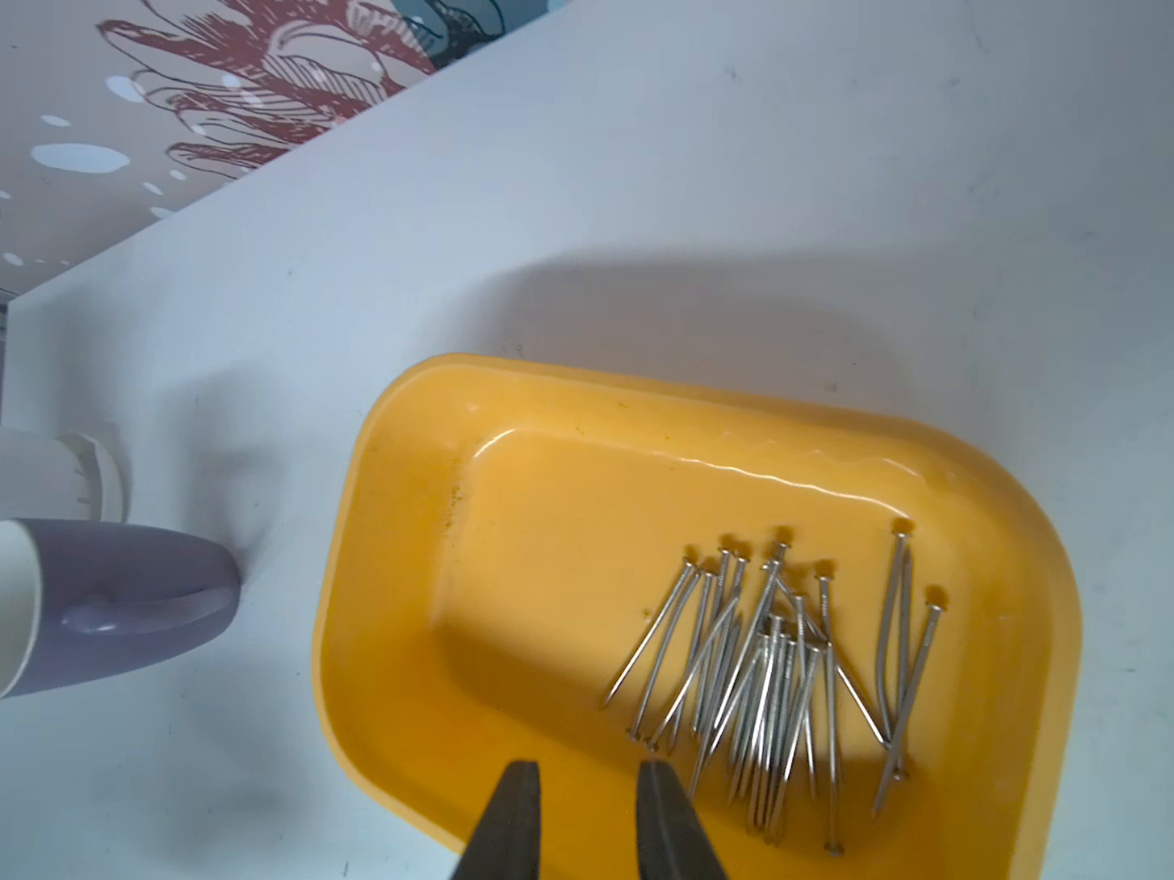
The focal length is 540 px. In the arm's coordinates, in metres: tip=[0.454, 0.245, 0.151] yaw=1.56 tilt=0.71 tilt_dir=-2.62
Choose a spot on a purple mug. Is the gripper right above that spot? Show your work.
Purple mug: pixel (84, 600)
Spot straight below the gripper: (724, 660)
Offset right in the picture ≈ -0.280 m
Offset up in the picture ≈ 0.018 m
Picture right, in the arm's axes = (cos(yaw), sin(yaw)) = (cos(1.56), sin(1.56)) = (0.011, 1.000)
Picture up, in the arm's axes = (-sin(yaw), cos(yaw)) = (-1.000, 0.011)
Move = offset right · picture right + offset up · picture up = -0.280 · (0.011, 1.000) + 0.018 · (-1.000, 0.011) = (-0.021, -0.280) m
Goal = tip + move = (0.454, 0.245) + (-0.021, -0.280) = (0.433, -0.035) m
Length of the move = √((-0.021)² + (-0.280)²) = 0.281 m
Lined up (within 0.02 m)? 0.281 ≥ 0.02, so no
